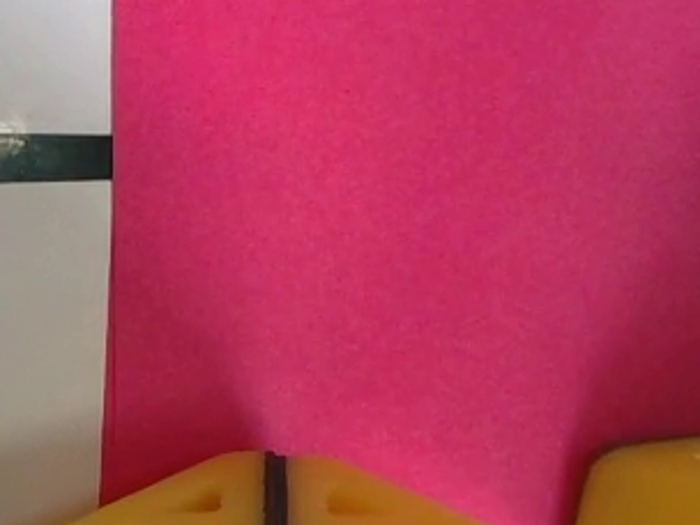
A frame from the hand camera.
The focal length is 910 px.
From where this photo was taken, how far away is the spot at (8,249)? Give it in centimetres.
about 7.2 cm
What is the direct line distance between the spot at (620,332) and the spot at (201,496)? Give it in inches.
about 2.5 in
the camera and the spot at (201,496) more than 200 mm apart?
no
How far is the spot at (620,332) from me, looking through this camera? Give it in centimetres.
about 12.2 cm
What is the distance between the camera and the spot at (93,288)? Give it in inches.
about 3.1 in
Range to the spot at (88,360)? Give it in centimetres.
about 8.1 cm
